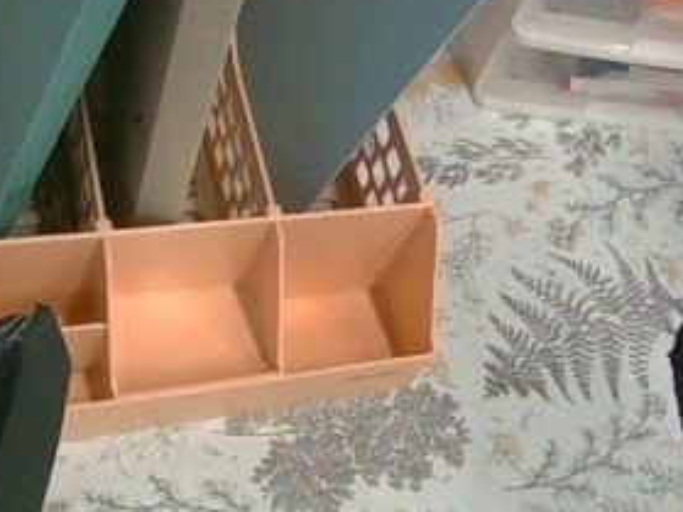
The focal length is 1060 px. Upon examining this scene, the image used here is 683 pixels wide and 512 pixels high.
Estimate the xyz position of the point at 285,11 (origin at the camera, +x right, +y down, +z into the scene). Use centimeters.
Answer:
(-2.9, -12.9, 55.0)

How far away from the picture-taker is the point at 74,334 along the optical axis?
47.9 centimetres

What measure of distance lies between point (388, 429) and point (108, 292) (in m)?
0.172

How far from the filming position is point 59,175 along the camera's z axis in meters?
0.576

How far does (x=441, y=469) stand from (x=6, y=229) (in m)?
0.250

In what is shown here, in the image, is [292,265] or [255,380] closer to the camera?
[255,380]

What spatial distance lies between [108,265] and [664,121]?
0.427m

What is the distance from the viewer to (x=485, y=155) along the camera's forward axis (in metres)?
0.673

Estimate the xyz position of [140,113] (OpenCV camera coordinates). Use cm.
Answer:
(-8.8, -6.3, 46.6)

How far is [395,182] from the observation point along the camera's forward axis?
55.9 centimetres

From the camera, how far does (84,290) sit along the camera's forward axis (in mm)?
503

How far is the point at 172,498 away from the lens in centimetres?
51.4

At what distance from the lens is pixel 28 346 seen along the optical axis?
0.135m

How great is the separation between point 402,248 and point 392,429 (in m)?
0.096

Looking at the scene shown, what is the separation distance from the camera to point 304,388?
532 millimetres

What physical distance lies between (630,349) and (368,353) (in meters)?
0.165

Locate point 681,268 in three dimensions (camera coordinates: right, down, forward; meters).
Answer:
(0.218, 0.007, 0.667)

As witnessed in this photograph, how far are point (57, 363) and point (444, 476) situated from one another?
0.427 m

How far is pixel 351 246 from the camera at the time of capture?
54.5cm
